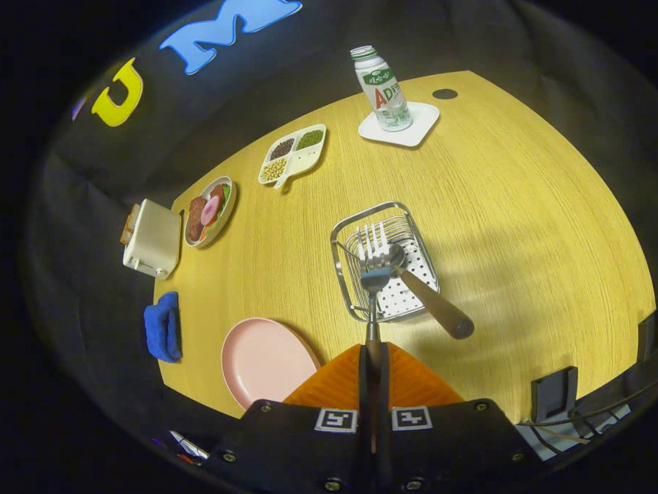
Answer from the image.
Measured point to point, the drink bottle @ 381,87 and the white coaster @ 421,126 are 0.107 meters apart.
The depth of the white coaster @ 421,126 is 0.325 meters.
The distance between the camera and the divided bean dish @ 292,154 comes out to 0.450 meters.
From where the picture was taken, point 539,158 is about 0.206 meters away.
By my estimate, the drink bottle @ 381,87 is 0.266 meters from the camera.
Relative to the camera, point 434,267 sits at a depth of 0.228 meters.
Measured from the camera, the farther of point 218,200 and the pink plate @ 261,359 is point 218,200.
